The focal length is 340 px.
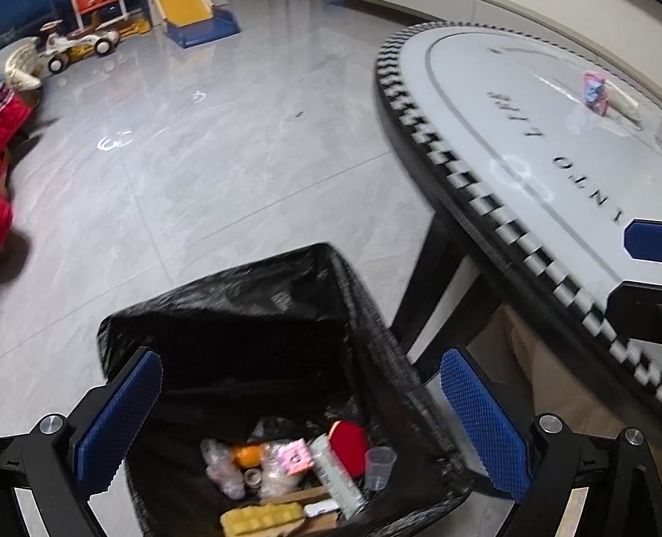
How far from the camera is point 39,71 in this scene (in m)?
1.495

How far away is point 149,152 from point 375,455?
99.3cm

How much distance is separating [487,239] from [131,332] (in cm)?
38.5

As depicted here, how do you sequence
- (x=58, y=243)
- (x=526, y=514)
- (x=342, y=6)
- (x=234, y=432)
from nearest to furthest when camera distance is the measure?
(x=526, y=514), (x=234, y=432), (x=58, y=243), (x=342, y=6)

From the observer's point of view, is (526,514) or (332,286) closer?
(526,514)

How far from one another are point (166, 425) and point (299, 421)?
0.196 meters

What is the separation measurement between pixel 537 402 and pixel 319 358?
340mm

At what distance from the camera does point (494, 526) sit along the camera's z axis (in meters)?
0.398

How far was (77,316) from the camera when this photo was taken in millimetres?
581

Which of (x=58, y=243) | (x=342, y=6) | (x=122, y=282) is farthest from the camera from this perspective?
(x=342, y=6)

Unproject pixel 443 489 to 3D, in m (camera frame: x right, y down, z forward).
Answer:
(0.117, 0.222, 0.283)

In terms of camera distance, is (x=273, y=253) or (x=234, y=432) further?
(x=273, y=253)

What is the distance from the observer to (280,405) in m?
0.457

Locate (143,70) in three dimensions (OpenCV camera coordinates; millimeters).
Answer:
(-930, -1007, 1343)

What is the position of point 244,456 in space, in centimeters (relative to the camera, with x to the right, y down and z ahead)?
(-11.6, 26.3, 41.8)

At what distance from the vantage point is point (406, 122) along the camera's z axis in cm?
24.2

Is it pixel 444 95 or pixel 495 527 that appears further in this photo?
pixel 495 527

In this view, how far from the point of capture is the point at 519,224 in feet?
0.609

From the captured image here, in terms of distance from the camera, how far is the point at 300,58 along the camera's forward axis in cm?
132.4

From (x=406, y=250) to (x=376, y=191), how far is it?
7.22 inches

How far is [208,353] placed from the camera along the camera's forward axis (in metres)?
0.393

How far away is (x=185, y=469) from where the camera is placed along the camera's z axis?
0.348 metres

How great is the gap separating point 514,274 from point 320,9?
260.3cm
